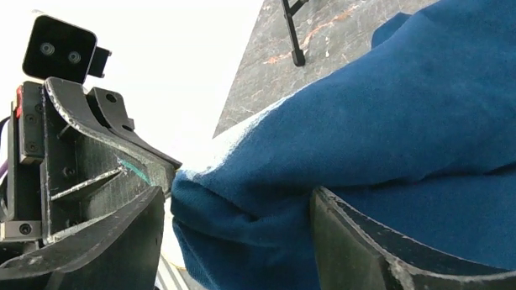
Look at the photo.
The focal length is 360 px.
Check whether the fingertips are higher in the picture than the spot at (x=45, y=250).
Yes.
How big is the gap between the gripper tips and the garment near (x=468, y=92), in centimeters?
About 11.1 cm.
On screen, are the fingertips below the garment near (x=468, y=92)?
Yes.
